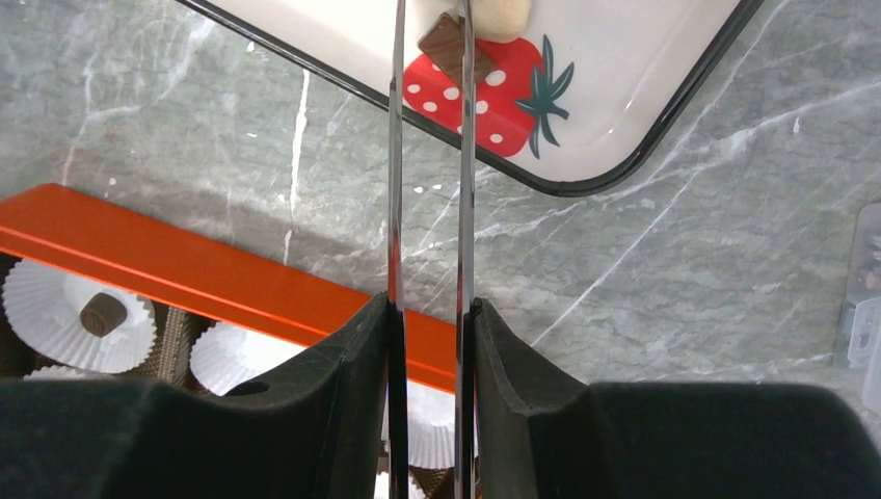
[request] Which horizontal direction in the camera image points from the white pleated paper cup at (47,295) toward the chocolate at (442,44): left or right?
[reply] right
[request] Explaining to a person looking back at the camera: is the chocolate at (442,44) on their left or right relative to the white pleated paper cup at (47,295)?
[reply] left
